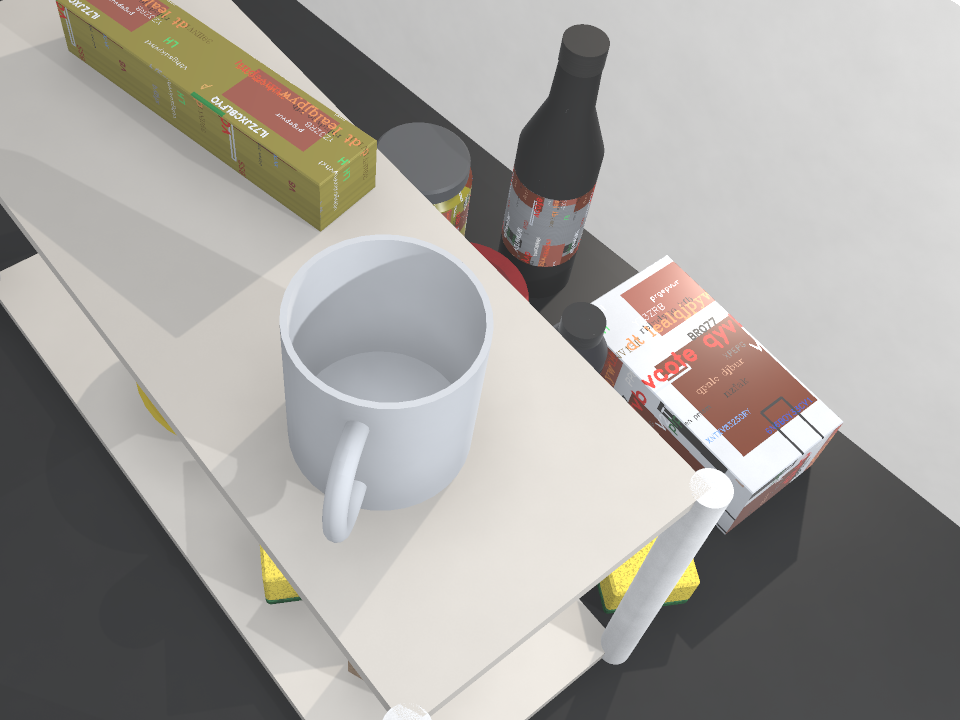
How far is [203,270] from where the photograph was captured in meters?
0.576

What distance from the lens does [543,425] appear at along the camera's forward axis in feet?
1.792

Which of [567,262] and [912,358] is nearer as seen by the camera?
[567,262]

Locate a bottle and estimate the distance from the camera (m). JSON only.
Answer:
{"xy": [557, 167], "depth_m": 0.758}

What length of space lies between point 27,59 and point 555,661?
0.479m

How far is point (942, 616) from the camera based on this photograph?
76.5cm

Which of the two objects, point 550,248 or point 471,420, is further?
point 550,248

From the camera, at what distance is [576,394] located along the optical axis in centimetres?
55.8

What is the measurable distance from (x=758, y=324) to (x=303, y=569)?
0.830 m

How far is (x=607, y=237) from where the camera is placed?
1323 millimetres

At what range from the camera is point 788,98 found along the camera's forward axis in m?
1.014

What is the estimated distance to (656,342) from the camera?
0.786 m

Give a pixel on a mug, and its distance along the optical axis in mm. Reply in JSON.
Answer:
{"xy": [382, 351], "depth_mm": 555}

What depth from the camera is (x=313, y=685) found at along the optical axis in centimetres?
68.4

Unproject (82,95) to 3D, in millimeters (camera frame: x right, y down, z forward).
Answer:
(-224, -149, 633)

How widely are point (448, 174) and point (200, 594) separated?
336mm

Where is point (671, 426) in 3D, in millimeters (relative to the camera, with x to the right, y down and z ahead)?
(130, 45, 766)

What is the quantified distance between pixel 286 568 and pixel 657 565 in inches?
8.20

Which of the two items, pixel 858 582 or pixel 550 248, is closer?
pixel 858 582
